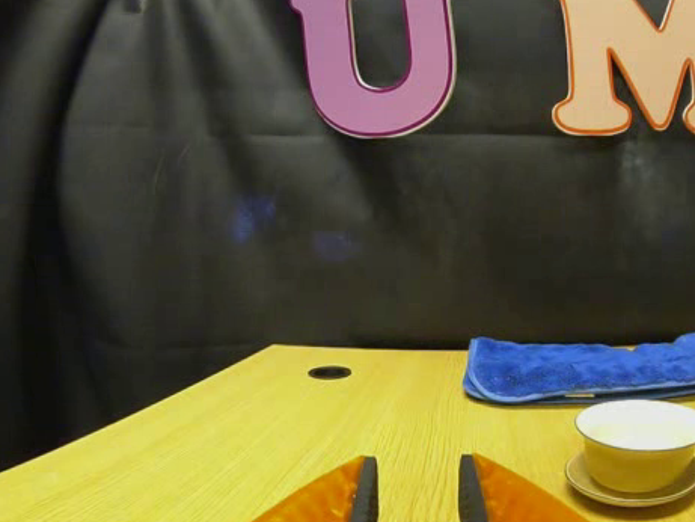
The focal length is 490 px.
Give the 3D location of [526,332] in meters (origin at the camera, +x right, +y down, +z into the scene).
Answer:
(0.251, 0.117, 0.640)

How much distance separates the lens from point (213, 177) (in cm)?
70.0

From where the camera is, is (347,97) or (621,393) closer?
(621,393)

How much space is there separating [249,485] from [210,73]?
0.65 m

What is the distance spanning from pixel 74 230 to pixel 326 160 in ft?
1.26

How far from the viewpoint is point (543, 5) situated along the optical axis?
564 millimetres

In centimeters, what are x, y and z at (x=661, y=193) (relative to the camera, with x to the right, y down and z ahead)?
(42.6, -10.5, 55.4)

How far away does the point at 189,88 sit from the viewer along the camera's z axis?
0.68 metres

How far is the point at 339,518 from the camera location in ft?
0.36

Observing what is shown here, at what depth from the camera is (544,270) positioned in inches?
24.33

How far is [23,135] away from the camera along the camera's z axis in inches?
21.04

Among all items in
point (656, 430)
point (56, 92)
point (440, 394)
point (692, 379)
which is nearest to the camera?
point (656, 430)

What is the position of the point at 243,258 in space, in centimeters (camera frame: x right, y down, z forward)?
(-15.6, -0.3, 70.9)

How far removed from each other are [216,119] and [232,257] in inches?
9.40

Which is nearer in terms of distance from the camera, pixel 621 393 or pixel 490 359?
pixel 621 393

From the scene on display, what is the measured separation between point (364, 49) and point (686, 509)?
0.69 meters

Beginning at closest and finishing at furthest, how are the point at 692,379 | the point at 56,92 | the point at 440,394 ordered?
the point at 692,379
the point at 440,394
the point at 56,92

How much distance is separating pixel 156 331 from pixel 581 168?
26.06 inches

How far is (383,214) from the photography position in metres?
0.67

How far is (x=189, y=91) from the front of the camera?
68.1 cm

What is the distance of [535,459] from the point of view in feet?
1.02

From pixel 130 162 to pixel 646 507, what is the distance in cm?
73.7

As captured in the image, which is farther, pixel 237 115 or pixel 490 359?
pixel 237 115
